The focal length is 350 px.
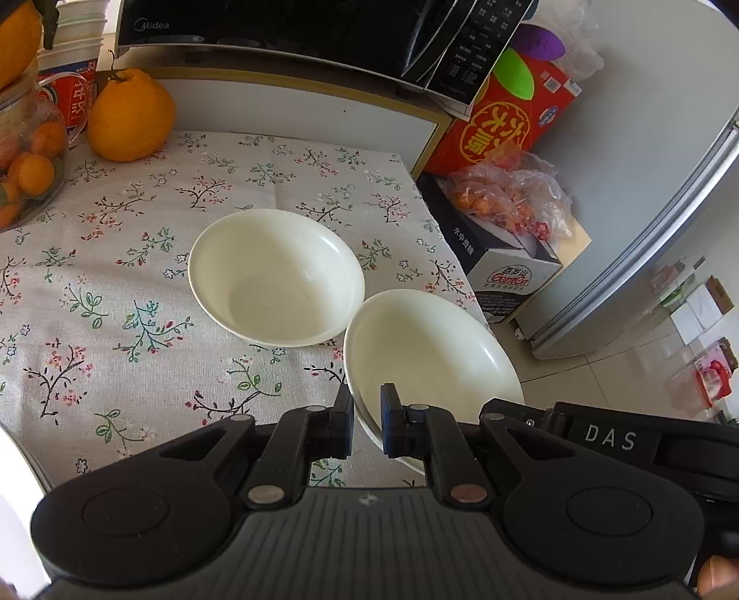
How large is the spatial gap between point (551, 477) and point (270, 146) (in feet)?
1.398

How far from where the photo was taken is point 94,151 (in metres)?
0.258

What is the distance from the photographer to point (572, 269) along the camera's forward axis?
68.0cm

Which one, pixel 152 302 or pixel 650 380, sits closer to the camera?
pixel 152 302

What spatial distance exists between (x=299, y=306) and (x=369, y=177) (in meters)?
0.236

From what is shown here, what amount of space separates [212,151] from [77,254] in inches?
7.84

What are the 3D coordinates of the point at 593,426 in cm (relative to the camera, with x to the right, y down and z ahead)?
(7.8, 3.9, 9.4)

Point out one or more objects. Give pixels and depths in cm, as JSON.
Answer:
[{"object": "floral tablecloth", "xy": [115, 285], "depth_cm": 19.8}, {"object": "fridge", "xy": [646, 185], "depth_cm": 48.6}, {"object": "black microwave", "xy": [295, 28], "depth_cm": 26.8}]

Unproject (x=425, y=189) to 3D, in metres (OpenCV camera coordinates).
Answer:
(0.129, -0.273, 0.711)

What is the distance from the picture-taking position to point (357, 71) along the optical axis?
1.400 ft

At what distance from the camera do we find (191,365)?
0.198 m

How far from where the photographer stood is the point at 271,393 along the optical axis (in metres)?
0.211

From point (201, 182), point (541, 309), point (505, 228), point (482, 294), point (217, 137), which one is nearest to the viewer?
point (201, 182)

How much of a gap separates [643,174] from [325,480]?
767mm

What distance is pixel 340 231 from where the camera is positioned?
331 mm

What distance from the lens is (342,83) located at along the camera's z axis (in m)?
0.387

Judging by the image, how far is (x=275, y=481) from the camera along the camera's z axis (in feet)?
0.210

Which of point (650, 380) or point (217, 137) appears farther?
point (650, 380)
